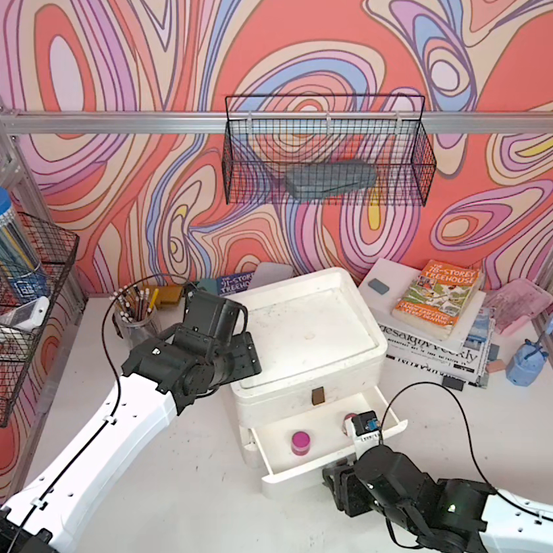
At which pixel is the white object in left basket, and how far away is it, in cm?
(8, 335), 72.1 cm
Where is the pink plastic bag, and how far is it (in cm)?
(510, 304), 119.3 cm
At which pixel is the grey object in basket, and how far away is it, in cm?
(338, 174), 101.9 cm
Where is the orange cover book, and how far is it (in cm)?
(437, 297), 105.0 cm
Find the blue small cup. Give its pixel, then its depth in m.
(525, 359), 1.002 m
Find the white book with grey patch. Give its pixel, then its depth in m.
(382, 286), 1.117 m
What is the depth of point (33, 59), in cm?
83.8
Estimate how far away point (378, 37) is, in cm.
83.0
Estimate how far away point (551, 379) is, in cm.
107.2
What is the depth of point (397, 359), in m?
1.099
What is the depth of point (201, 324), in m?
0.584
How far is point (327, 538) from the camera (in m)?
0.851
